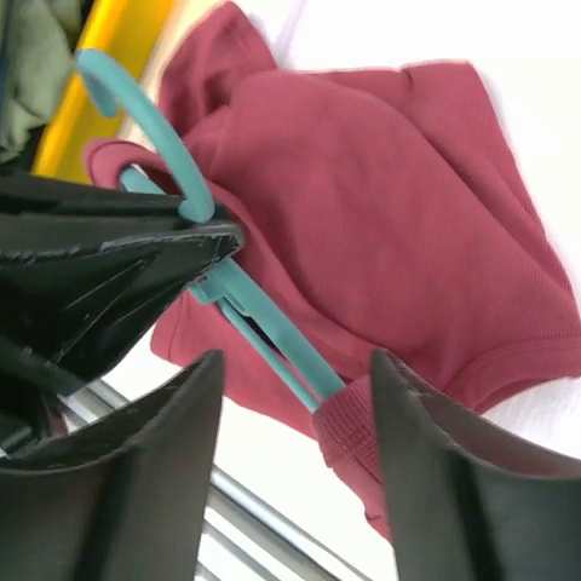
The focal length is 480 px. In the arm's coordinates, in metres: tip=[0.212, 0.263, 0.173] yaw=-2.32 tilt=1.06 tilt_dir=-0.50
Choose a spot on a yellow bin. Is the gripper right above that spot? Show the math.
Yellow bin: at (124, 29)
Going straight down, the gripper lands at: (324, 359)
Offset right in the image ≈ -0.192 m
Offset up in the image ≈ 0.243 m
Image right, in the arm's axes = (cos(yaw), sin(yaw)) = (cos(-2.32), sin(-2.32)) = (-0.681, -0.732)
Image up, in the arm's axes = (-sin(yaw), cos(yaw)) = (0.732, -0.681)
Move = offset right * image right + offset up * image up = -0.192 * (-0.681, -0.732) + 0.243 * (0.732, -0.681) = (0.309, -0.025) m
Goal = tip + move = (0.212, 0.263) + (0.309, -0.025) = (0.521, 0.238) m
Distance to move = sqrt(0.309^2 + (-0.025)^2) = 0.310 m
Lined up (within 0.02 m)? 0.310 >= 0.02, so no
